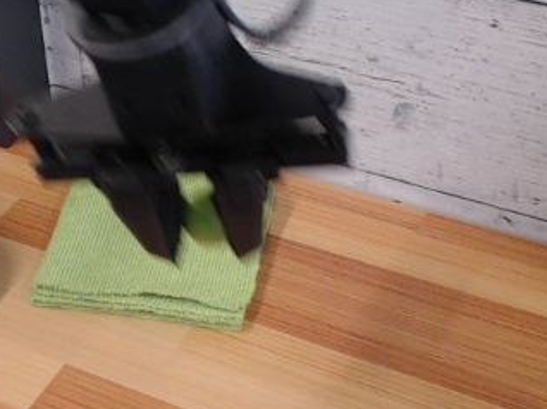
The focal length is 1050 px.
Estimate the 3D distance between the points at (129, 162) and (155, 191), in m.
0.017
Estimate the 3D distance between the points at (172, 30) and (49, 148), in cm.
8.2
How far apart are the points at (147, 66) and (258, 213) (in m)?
0.069
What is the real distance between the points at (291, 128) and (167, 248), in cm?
6.2
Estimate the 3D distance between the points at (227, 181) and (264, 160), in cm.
1.3
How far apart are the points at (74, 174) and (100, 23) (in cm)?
7.5
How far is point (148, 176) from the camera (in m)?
0.332
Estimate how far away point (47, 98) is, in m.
0.325
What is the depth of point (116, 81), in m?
0.288
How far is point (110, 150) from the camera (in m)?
0.324
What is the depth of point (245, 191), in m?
0.321
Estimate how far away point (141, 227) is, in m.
0.345
